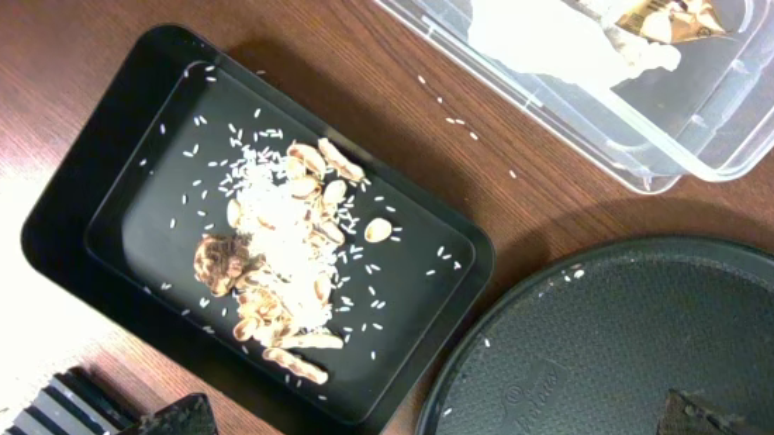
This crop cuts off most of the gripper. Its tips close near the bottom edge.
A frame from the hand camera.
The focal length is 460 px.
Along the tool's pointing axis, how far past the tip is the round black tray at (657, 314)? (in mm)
211 millimeters
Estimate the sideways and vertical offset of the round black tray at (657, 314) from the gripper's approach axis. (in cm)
right: 15.9 centimeters; down: 11.5 centimeters
